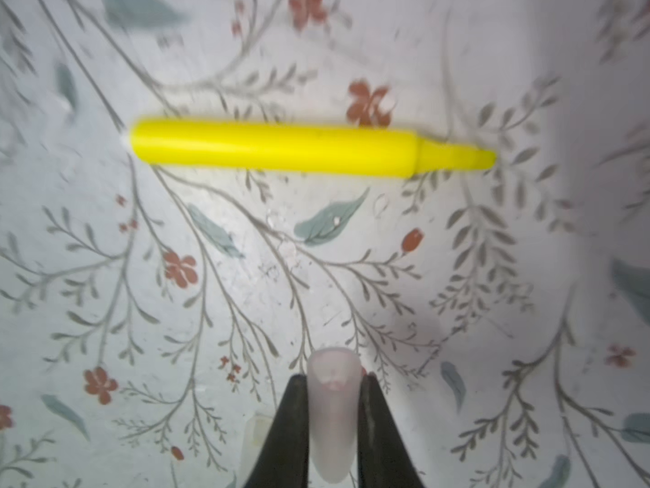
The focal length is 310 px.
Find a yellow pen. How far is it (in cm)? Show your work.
Position in the image: (278, 147)
Opposite edges: (129, 139), (496, 159)
Apparent size = sqrt((496 - 129)**2 + (159 - 139)**2) = 368 px
Actual size ~ 12.1 cm
Distance from the camera = focal length * actual size / apparent size = 310 * 12.1 / 368 = 10.2 cm
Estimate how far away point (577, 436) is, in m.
0.130
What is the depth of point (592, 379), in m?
0.123
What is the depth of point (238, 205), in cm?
11.8
